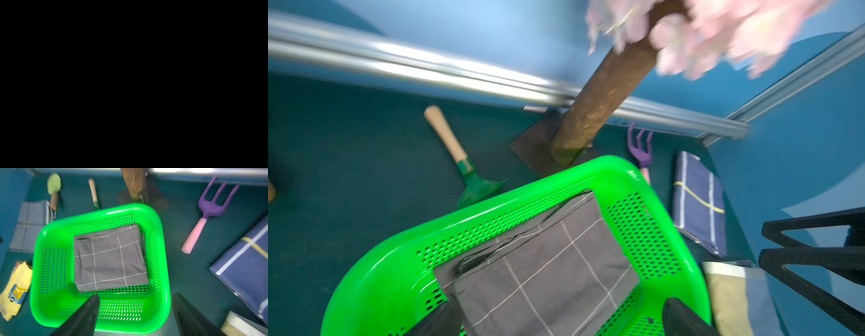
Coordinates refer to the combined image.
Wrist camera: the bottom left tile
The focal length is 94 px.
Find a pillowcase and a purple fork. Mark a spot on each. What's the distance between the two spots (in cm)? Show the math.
Pillowcase: pixel (110, 258), depth ≈ 30.0 cm
Purple fork: pixel (210, 207), depth ≈ 26.1 cm
Offset in the image plane ≈ 31.7 cm
Depth offset = 30.0 - 26.1 = 3.9 cm
Total distance = √(offset in the image plane² + depth offset²) = √(31.7² + 3.9²) = 31.9 cm
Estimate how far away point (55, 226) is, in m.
0.285
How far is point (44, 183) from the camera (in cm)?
45.2
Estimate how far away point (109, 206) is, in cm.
35.3
